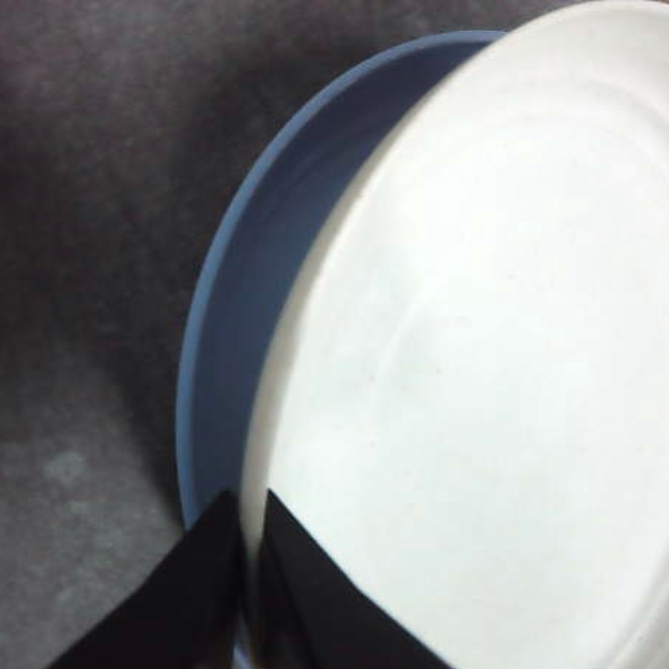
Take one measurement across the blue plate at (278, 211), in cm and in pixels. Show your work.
Physical size ≈ 13.0 cm
Edges: (177, 444), (410, 41)
Size in pixels = √((410 − 177)² + (444 − 41)²) = 466 px
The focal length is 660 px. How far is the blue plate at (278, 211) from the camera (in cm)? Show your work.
Depth = focal length × physical size ÷ size in pixels = 660 × 13.0 ÷ 466 = 18.4 cm
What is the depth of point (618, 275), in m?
0.167
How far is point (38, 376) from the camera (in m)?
0.155
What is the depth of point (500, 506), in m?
0.156
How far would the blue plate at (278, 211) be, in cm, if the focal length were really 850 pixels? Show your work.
Depth = focal length × physical size ÷ size in pixels = 850 × 13.0 ÷ 466 = 23.7 cm
